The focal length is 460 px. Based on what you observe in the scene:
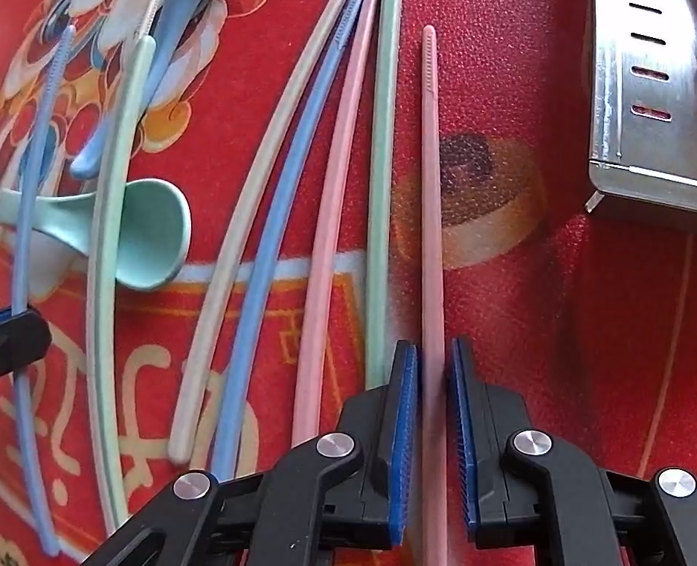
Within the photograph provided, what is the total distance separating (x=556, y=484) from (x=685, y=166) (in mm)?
112

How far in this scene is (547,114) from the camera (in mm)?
129

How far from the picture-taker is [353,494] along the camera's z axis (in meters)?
0.074

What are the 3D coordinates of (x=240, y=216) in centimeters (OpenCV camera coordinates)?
(-3.5, -2.1, 14.6)

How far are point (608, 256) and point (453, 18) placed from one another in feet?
0.327

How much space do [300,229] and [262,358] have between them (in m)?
0.042

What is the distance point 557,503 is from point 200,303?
12.5 cm

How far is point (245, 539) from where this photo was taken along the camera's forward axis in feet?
0.236

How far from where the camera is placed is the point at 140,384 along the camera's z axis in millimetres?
155

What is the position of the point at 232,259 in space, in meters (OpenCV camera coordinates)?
(-0.038, -0.007, 0.146)

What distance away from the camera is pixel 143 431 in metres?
0.152

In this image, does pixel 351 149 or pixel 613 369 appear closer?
pixel 613 369

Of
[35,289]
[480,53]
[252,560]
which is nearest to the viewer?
[252,560]

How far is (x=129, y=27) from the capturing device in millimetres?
187

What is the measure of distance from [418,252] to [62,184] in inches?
6.54

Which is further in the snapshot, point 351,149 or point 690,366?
point 351,149

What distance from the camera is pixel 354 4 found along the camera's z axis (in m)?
0.148

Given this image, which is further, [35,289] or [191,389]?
[35,289]

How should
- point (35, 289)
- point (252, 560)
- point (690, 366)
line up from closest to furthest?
point (252, 560), point (690, 366), point (35, 289)

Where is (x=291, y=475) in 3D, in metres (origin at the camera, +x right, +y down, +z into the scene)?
(-0.011, 0.034, 0.075)

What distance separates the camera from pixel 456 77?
138mm

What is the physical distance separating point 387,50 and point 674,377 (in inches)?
5.48

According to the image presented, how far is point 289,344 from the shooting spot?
0.461 ft
